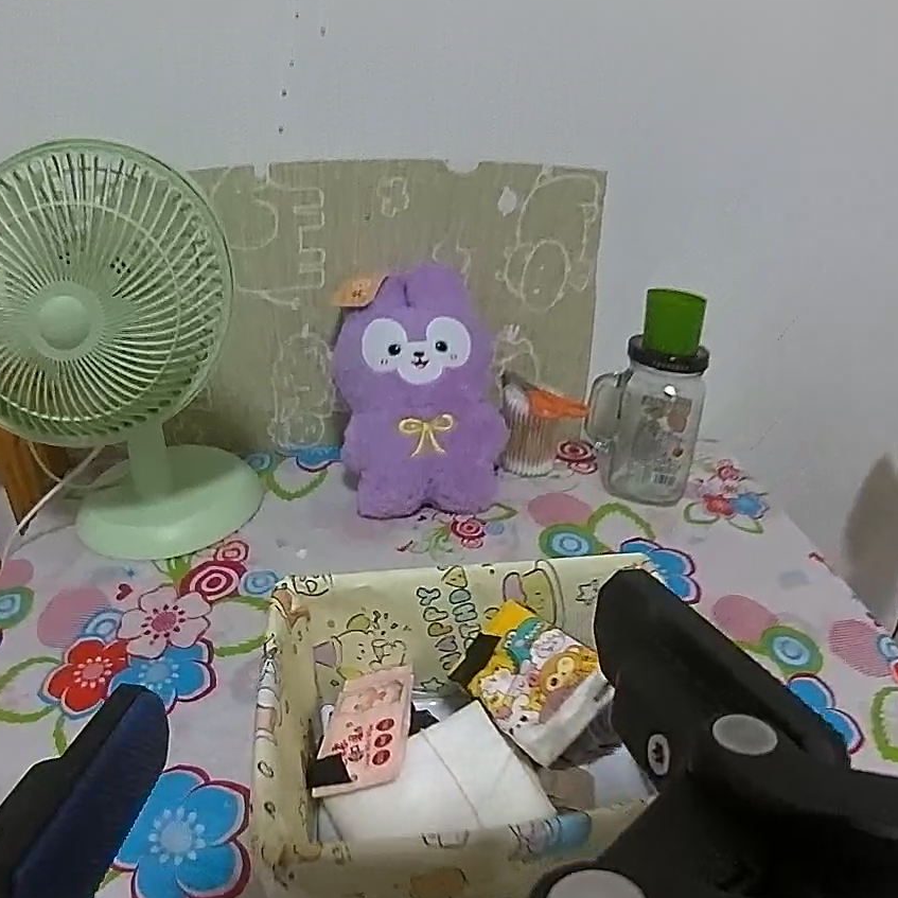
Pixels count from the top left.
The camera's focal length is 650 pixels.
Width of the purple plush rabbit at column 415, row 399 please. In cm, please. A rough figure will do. 14 centimeters.
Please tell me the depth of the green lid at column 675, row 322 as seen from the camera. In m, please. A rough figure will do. 0.49 meters.
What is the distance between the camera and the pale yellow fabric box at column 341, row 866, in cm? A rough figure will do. 19 centimeters.
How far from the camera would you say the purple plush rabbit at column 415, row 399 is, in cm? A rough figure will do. 52 centimeters.
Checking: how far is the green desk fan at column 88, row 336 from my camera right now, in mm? 351 millimeters.
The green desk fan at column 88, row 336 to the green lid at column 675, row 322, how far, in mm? 433 millimeters.
